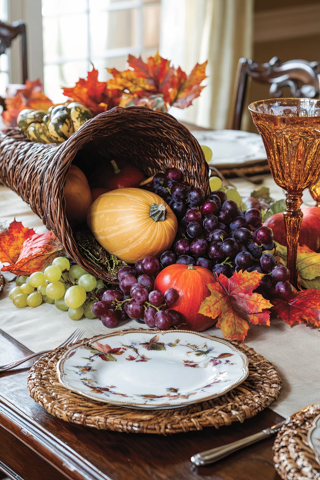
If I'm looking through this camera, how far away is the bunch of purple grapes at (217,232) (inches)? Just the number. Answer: 48.5
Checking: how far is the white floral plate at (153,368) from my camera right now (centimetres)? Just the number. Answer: 106.2
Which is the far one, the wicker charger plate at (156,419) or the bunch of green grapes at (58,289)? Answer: bunch of green grapes
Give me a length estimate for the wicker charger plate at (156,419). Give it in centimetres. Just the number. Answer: 31.6
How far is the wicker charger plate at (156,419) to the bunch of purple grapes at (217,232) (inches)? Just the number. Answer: 14.6
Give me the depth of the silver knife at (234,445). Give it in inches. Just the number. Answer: 36.7
